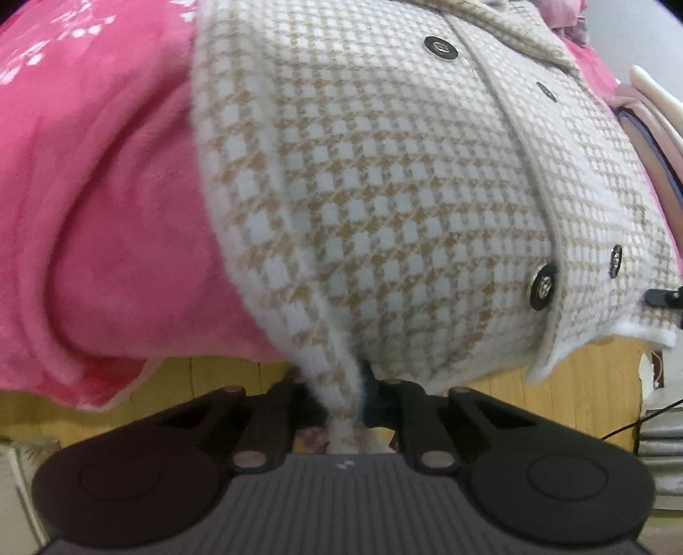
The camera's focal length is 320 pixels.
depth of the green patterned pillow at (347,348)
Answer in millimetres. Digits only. not found
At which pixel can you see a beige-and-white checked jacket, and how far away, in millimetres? (384,192), 116 millimetres
